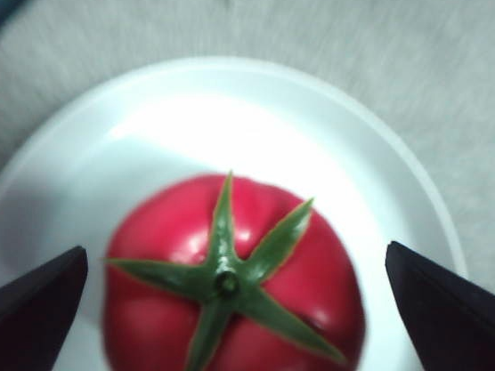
For a straight-on approach to the plate located at column 53, row 175, what lateral and vertical repositioning does the gripper need first? Use inches. 3.0 inches to the left; 0.3 inches up.
Tell me the sideways offset of the tomato located at column 231, row 291 relative to the end effector. Use inches. 0.1 inches to the left.
Measured only along the gripper's pointing direction, how far away from the fingertips is the plate located at column 53, row 175? Use inches. Roughly 1.8 inches.
